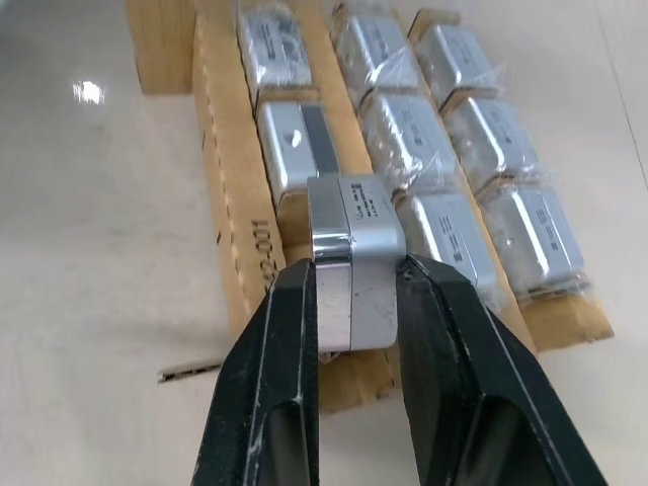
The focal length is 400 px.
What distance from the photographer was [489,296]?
0.458ft

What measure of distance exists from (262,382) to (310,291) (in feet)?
0.078

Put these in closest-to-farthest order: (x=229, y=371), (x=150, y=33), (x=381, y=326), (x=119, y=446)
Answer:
(x=229, y=371), (x=381, y=326), (x=119, y=446), (x=150, y=33)

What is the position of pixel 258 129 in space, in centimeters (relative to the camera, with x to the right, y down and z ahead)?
(-2.3, -4.3, 15.6)

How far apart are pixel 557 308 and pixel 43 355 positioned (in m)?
0.194

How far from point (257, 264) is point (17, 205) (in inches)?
4.20

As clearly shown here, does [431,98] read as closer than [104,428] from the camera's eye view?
No

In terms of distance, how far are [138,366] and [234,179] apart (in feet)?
0.255

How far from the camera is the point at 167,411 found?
0.469 feet

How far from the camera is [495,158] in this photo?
169mm

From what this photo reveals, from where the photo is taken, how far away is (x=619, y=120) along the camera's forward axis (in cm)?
27.6

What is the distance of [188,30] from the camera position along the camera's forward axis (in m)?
0.171

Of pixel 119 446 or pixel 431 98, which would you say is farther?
pixel 431 98

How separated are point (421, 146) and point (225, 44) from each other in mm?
93

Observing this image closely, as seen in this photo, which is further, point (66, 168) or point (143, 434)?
point (66, 168)

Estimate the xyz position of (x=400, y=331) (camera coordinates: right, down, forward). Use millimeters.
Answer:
(20, 22, 96)

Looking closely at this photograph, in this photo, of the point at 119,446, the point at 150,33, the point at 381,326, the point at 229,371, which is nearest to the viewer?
the point at 229,371

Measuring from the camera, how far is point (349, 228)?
97 mm

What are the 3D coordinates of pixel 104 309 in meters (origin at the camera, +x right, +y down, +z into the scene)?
(-0.082, 0.027, 0.152)

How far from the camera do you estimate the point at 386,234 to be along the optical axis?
97 millimetres

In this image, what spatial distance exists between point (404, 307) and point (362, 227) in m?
0.021

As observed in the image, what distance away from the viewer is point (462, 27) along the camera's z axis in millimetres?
195

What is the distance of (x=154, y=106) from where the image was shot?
193 millimetres
